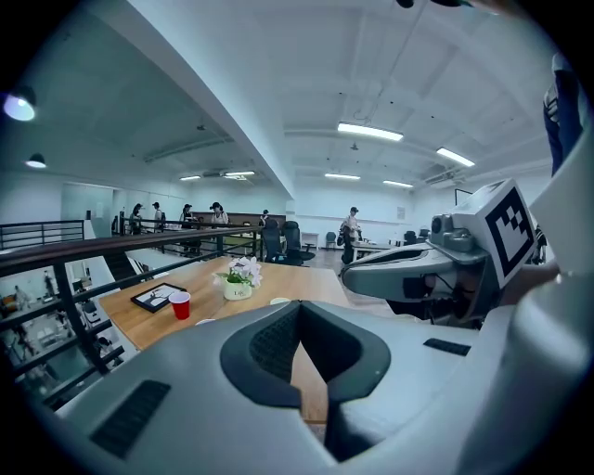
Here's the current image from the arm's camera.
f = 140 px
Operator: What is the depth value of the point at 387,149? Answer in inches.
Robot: 129.0 inches
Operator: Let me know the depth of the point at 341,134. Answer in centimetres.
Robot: 296.1 centimetres
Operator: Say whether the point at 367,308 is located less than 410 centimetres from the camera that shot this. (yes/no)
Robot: Yes
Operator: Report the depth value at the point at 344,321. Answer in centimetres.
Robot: 6.9 centimetres
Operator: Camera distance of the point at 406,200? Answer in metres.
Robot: 5.243 metres
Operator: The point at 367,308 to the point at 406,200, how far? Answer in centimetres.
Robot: 576.9 centimetres
